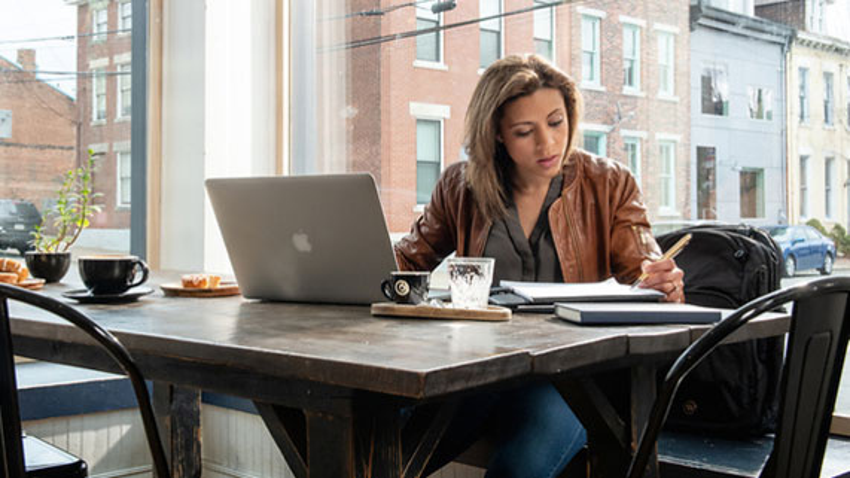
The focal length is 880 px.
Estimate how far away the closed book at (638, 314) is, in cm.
135.1
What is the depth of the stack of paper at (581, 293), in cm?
155.8
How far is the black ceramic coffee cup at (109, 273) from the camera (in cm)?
175.3
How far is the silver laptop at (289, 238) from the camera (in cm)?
167.7
